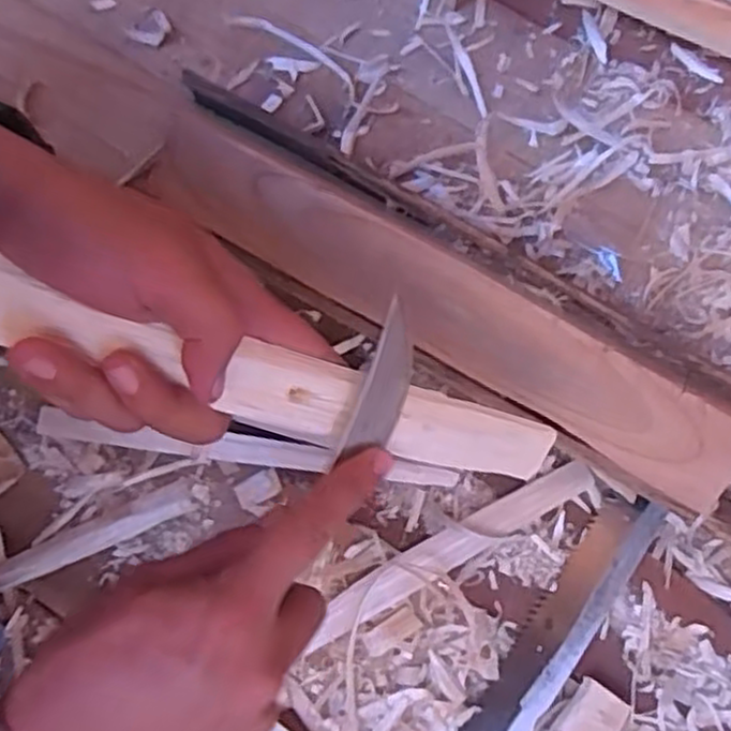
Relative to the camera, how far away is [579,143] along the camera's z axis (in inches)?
20.84

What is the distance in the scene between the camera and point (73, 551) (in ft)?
1.590

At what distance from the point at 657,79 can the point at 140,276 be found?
425 millimetres

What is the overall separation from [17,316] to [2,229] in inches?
1.08

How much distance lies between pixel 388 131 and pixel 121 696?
0.406m

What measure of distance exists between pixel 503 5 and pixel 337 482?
413mm

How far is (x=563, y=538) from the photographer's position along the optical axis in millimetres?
472

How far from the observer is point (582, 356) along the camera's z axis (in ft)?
1.434

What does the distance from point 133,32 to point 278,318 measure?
37.7 cm

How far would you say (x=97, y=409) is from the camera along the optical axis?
0.276m

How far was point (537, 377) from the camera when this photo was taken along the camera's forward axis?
45.4 cm

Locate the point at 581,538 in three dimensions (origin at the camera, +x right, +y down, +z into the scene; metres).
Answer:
(0.131, 0.105, 0.471)

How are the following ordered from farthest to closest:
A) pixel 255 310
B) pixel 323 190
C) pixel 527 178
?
pixel 527 178
pixel 323 190
pixel 255 310

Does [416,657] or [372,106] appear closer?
[416,657]

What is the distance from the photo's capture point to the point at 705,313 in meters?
0.501

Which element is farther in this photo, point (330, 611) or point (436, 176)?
point (436, 176)

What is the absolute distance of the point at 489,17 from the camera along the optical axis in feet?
1.849

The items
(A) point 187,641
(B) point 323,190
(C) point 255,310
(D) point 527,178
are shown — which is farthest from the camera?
(D) point 527,178

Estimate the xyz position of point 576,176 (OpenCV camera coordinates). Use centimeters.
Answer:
(14.0, -12.5, 52.6)

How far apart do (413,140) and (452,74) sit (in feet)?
0.172

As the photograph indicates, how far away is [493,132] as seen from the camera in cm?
53.8

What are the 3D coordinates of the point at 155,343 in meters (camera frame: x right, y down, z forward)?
(-0.072, -0.007, 0.277)

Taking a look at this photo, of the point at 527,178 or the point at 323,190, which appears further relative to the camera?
the point at 527,178
